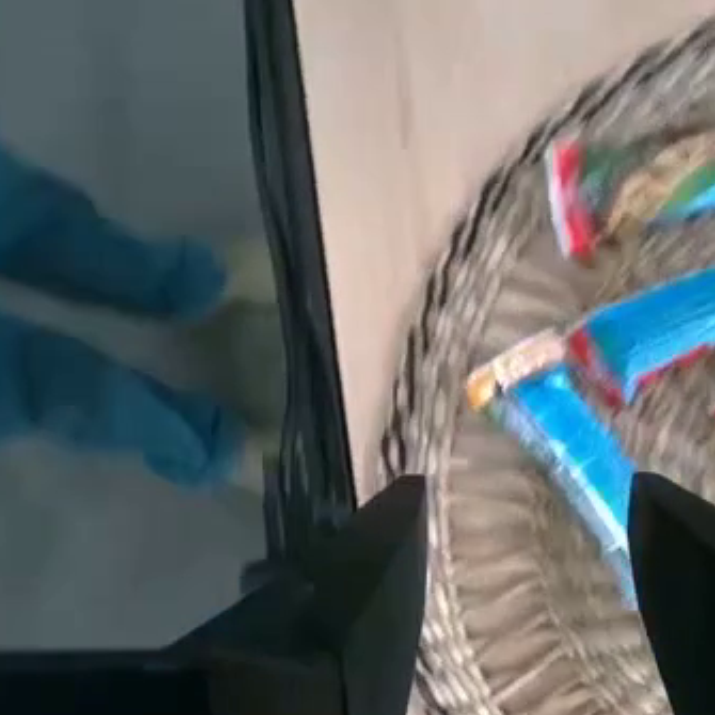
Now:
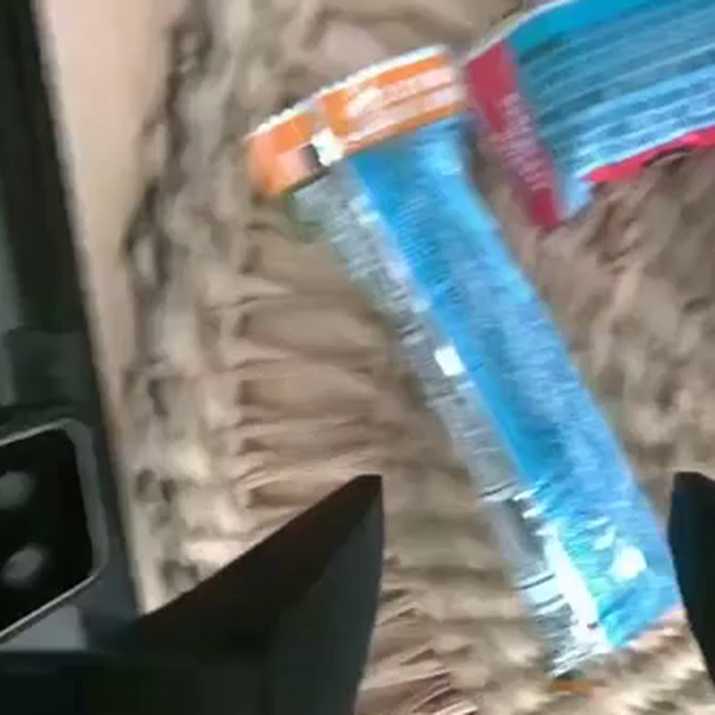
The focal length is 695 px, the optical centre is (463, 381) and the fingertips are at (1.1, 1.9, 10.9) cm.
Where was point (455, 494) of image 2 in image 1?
[583, 570]
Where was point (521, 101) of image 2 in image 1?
[595, 351]
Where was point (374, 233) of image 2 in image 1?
[532, 421]
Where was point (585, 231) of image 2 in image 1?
[636, 410]
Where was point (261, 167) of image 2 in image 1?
[465, 397]
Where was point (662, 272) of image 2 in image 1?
[680, 426]
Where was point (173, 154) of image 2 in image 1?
[410, 397]
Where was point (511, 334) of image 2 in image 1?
[608, 464]
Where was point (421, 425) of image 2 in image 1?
[557, 529]
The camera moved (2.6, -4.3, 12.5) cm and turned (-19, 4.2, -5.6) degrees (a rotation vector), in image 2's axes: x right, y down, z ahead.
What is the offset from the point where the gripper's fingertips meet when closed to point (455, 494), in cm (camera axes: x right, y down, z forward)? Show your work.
Match in image 1: (583, 570)
Lens distortion: small
With the camera's turn undone = (583, 570) rotated by (19, -4.2, 5.6) degrees = (520, 342)
Disparity in y = 342 − 494 = -152 px
Pixels from centre = 342 − 381 = -39 px
Depth = (focal length × move down − pixels from centre × move ahead) ÷ disparity = (695 × (-4.3) − (-39) × 12.5) ÷ (-152) = (-2988.5 − (-487.5)) ÷ (-152) = -2501 ÷ (-152) = 16.5 cm
Right of the camera = (x − centre x) × depth ÷ focal length = (455 − 463) × 16.5 ÷ 695 = -0.2 cm
Down from the camera = (y − centre y) × depth ÷ focal length = (494 − 381) × 16.5 ÷ 695 = 2.7 cm
Offset = (right, down, depth) − fingertips = (-0.2, 2.7, 16.5) − (1.1, 1.9, 10.9) = (-1.3, 0.8, 5.6) cm
Would the fingertips close on that exact spot? no
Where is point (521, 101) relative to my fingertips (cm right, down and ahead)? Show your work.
Match in image 1: (595, 351)
Lens distortion: small
With the camera's turn undone = (595, 351) rotated by (19, -4.2, 5.6) degrees = (564, 122)
Disparity in x = 564 − 521 = 43 px
Pixels from centre = 564 − 463 = 101 px
Depth = (focal length × move right − pixels from centre × move ahead) ÷ disparity = (695 × 2.6 − 101 × 12.5) ÷ 43 = (1807 − 1262.5) ÷ 43 = 544.5 ÷ 43 = 12.7 cm
Right of the camera = (x − centre x) × depth ÷ focal length = (521 − 463) × 12.7 ÷ 695 = 1.1 cm
Down from the camera = (y − centre y) × depth ÷ focal length = (101 − 381) × 12.7 ÷ 695 = -5.1 cm
Offset = (right, down, depth) − fingertips = (1.1, -5.1, 12.7) − (1.1, 1.9, 10.9) = (0.0, -7.0, 1.8) cm
Would the fingertips close on that exact spot? no
